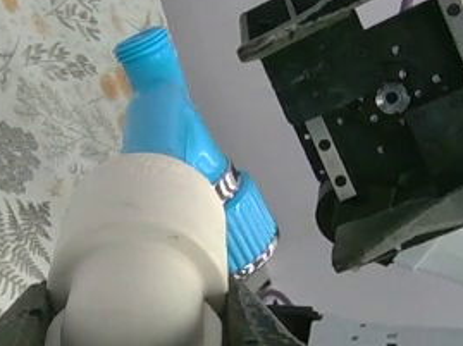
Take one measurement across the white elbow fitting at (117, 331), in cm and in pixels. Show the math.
Physical span ≈ 3.1 cm
Edge pixels: (49, 331), (221, 333)
Span in the image = √((221 - 49)² + (333 - 331)²) = 172 px
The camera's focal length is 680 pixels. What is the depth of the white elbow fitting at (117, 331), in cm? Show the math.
Depth = focal length · physical span / span in the image = 680 · 3.1 / 172 = 12.3 cm
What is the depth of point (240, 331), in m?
0.120
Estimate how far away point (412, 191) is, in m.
0.337
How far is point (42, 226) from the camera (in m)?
0.547
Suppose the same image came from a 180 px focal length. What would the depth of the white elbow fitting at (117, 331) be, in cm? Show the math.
Depth = focal length · physical span / span in the image = 180 · 3.1 / 172 = 3.2 cm
